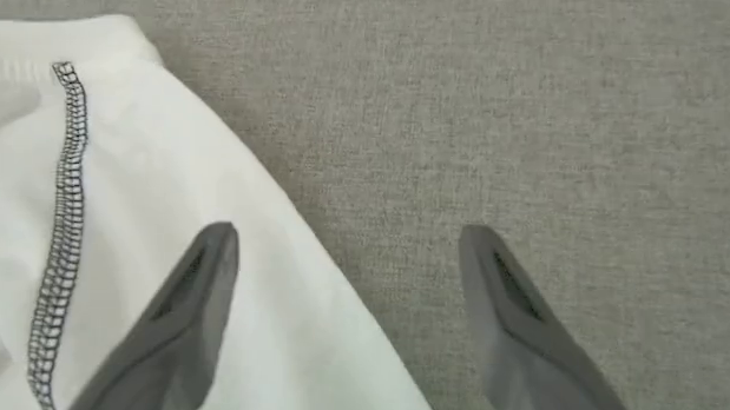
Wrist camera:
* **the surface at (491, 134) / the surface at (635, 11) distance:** 2.7 in
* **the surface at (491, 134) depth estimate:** 6.9 in
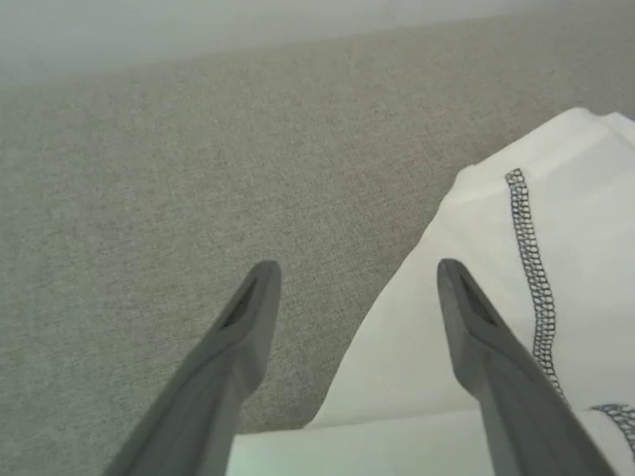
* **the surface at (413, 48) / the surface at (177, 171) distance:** 7.6 in
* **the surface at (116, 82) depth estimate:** 10.5 in
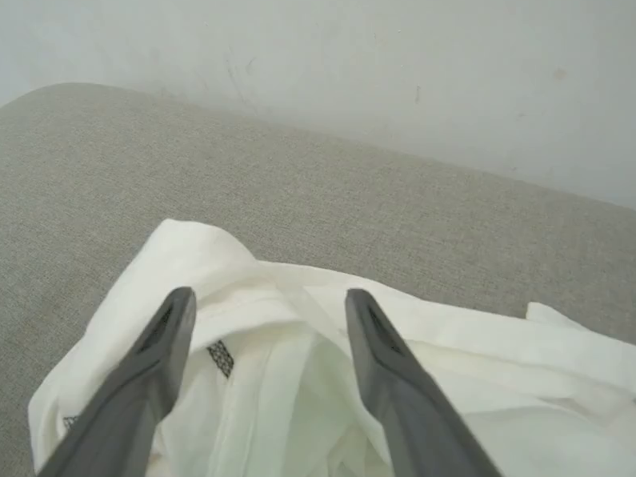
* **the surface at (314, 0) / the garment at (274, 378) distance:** 16.6 in
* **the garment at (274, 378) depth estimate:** 5.4 in
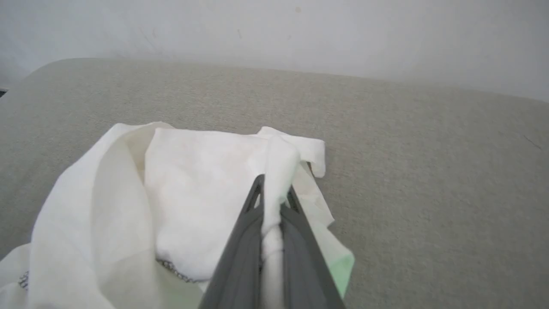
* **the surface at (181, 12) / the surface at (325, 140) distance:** 16.2 in
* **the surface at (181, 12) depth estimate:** 16.7 in
